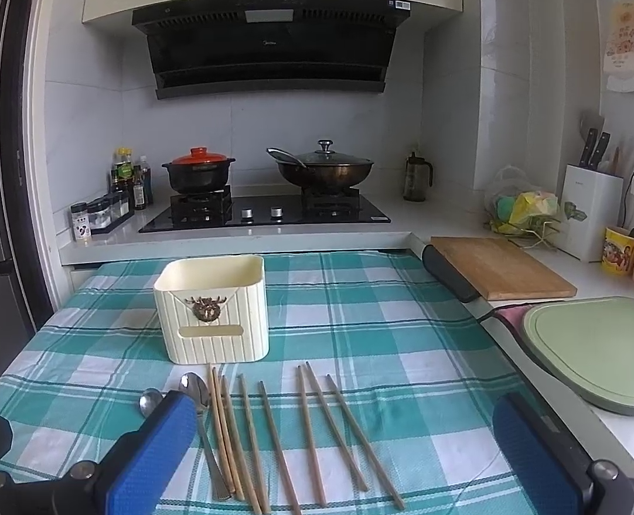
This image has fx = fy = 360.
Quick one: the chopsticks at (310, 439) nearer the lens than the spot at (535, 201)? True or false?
true

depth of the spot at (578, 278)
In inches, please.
25.9 in

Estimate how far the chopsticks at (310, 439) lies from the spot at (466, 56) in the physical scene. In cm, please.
115.3 cm

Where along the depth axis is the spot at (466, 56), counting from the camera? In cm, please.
96.4 cm

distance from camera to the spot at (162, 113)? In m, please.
1.305 m

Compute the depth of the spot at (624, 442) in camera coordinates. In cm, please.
23.8 cm

